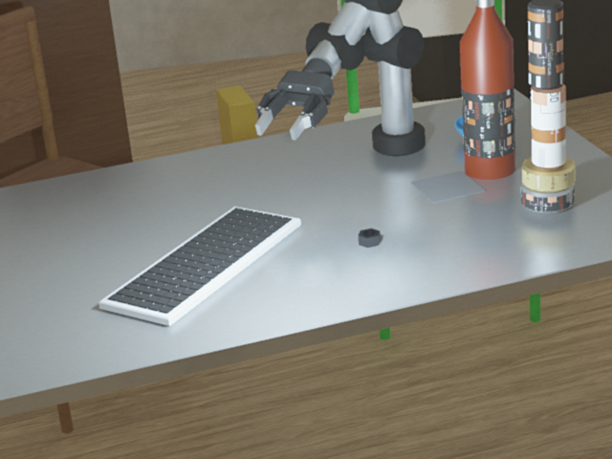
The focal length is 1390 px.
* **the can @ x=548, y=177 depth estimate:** 2.21 m.
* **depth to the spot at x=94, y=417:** 3.26 m.
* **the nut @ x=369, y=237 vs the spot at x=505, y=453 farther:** The spot at x=505, y=453.
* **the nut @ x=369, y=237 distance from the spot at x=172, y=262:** 0.31 m.
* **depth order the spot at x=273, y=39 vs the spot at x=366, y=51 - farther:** The spot at x=273, y=39.
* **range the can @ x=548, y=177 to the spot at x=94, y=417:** 1.46 m.
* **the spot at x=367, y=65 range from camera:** 5.34 m.
